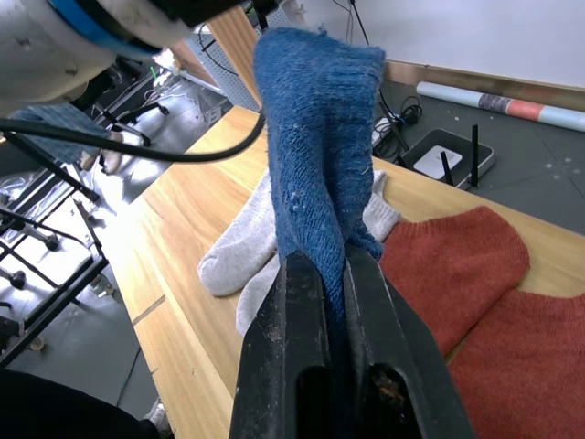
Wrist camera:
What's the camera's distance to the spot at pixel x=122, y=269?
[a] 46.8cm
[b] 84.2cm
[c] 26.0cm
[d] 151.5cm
[a] 46.8cm

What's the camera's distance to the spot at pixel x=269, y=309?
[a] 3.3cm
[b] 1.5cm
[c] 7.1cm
[c] 7.1cm

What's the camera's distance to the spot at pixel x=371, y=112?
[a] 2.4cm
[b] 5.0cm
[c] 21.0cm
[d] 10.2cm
[d] 10.2cm

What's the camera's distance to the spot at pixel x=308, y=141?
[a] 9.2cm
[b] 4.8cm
[a] 9.2cm

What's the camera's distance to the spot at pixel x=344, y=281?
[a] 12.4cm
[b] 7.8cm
[b] 7.8cm

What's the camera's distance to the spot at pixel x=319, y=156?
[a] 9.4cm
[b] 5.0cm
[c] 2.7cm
[a] 9.4cm

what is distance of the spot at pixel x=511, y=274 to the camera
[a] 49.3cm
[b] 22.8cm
[b] 22.8cm

